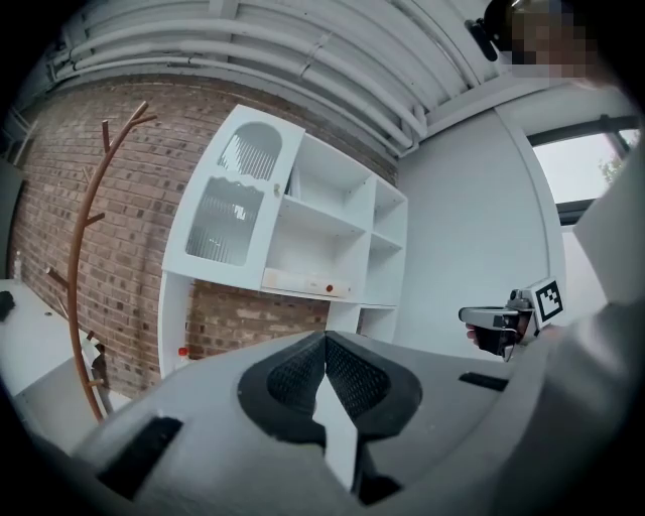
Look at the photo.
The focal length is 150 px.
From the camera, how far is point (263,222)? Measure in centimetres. ~44.3cm
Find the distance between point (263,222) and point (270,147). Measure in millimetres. ~285mm
